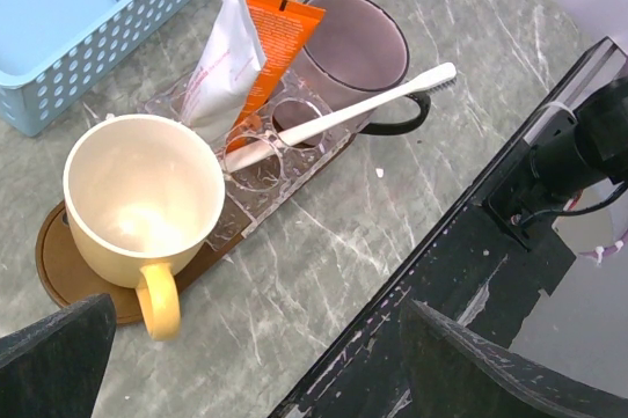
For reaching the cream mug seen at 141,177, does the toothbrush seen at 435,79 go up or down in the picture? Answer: down
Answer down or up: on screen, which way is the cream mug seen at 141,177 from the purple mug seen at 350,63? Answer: down
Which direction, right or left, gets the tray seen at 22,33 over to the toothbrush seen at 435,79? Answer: right
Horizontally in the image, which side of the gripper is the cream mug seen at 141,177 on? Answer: left
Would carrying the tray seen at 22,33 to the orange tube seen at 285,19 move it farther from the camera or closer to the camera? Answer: closer
